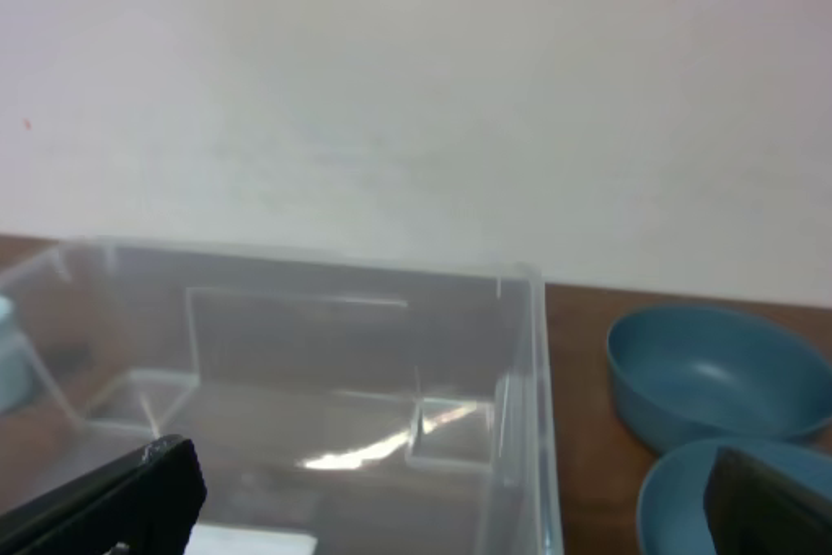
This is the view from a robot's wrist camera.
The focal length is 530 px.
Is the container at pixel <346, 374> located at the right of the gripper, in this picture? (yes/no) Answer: no
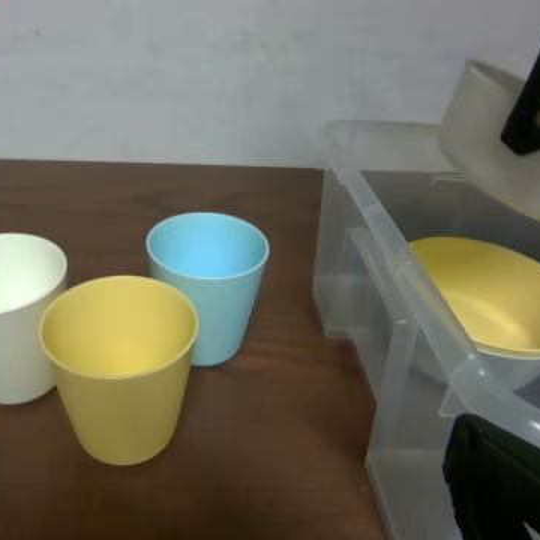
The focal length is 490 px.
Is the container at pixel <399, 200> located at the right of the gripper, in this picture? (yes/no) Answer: yes
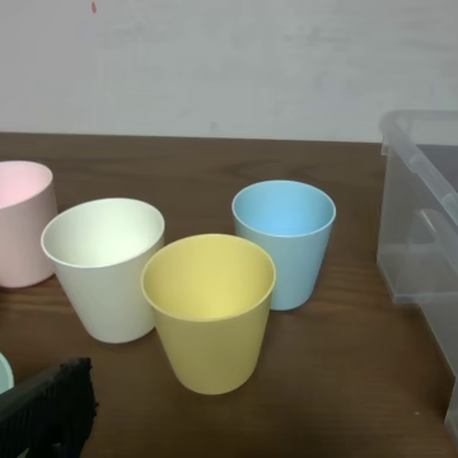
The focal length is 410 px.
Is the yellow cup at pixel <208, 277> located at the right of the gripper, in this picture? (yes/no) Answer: no
